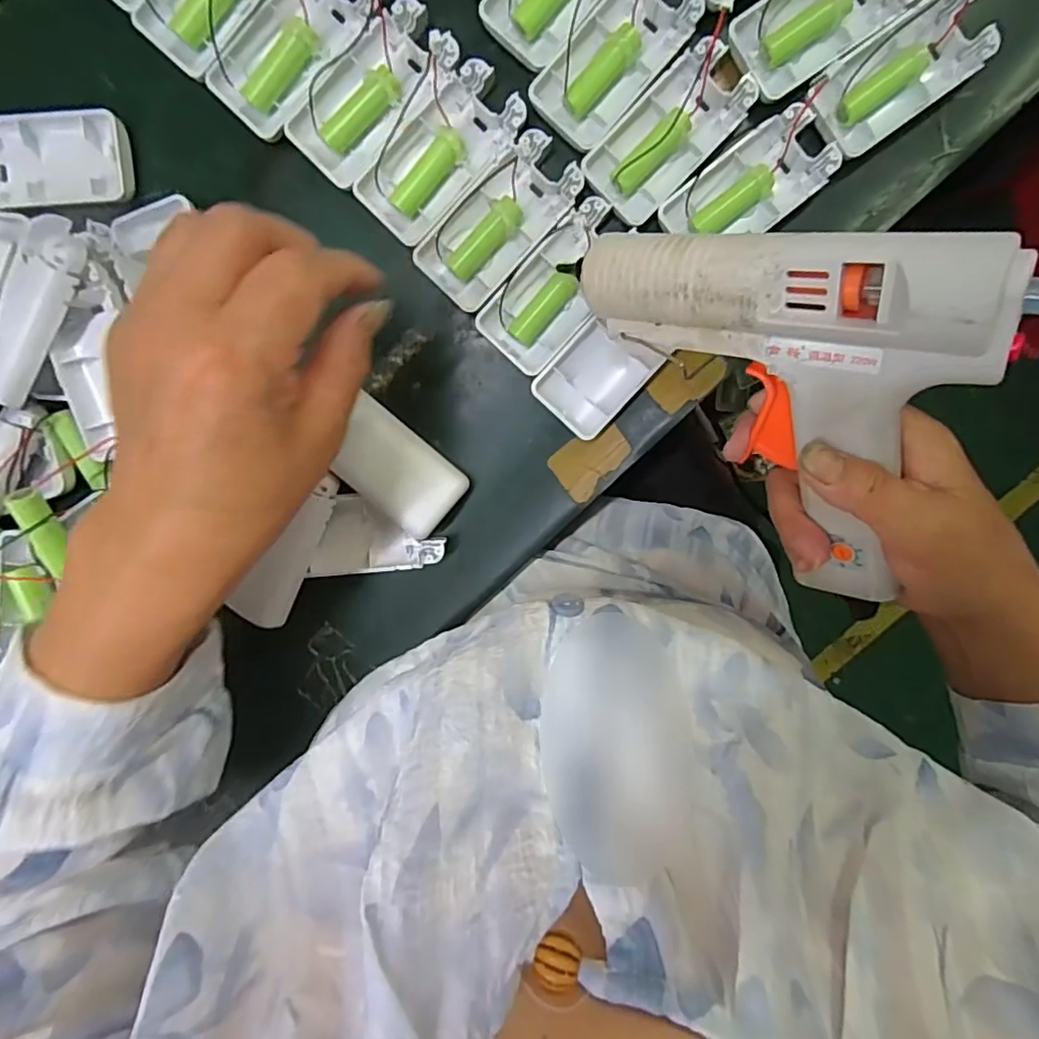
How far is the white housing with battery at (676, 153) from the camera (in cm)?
30.7
